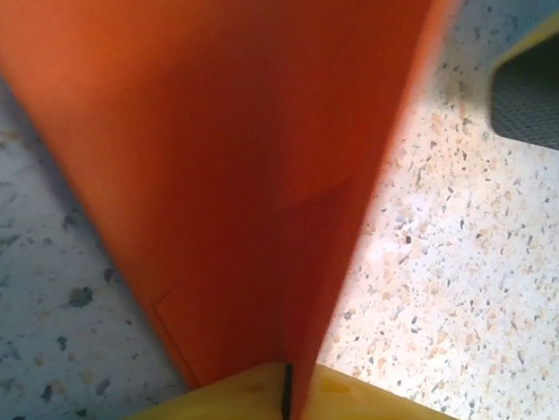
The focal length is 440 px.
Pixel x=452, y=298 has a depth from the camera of twelve centimetres.
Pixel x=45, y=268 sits seven centimetres from the camera.
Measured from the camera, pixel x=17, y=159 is seven centimetres away.
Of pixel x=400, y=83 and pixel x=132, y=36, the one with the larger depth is pixel x=400, y=83.
